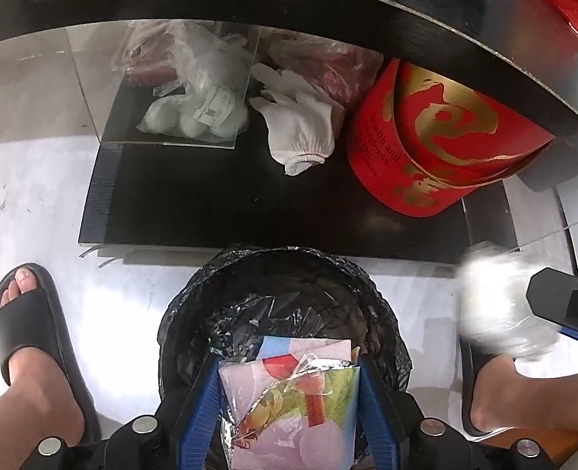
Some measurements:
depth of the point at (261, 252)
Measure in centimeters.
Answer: approximately 31.4 cm
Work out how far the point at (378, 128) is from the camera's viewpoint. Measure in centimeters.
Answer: approximately 41.1 cm
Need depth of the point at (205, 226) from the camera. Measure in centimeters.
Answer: approximately 41.2 cm
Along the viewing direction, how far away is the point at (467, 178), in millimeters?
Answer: approximately 376 mm
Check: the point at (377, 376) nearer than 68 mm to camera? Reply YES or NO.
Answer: NO
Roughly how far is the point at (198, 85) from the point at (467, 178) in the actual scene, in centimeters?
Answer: approximately 34.6 cm
